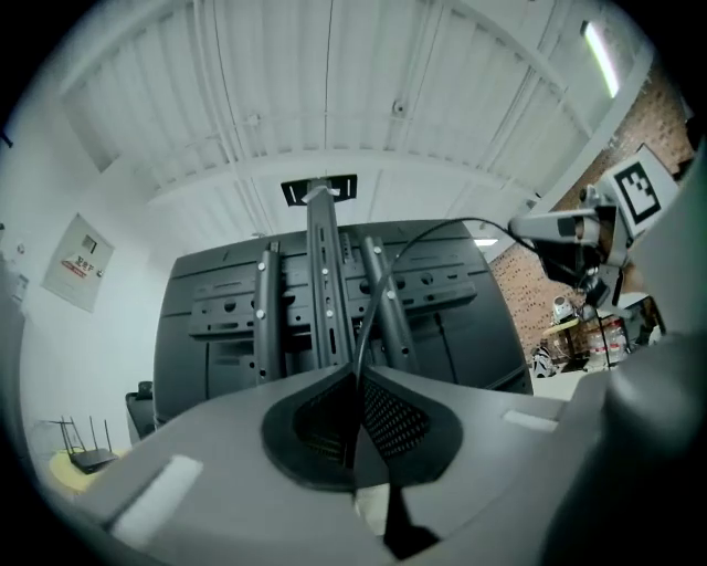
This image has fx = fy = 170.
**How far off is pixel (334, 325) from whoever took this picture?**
29 centimeters.

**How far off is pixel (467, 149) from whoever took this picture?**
132 centimeters.

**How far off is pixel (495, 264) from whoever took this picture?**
296 centimeters.

